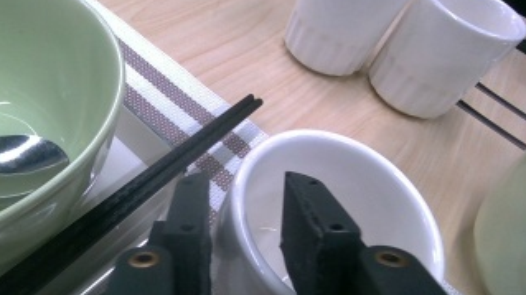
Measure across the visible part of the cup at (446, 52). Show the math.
True size ≈ 6.1 cm
Endpoints: (405, 11), (475, 81)
Size in pixels = sqrt((475 - 405)^2 + (81 - 11)^2) = 99 px
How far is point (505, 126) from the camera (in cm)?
27.1
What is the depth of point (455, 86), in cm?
22.1
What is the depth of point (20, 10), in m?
0.14
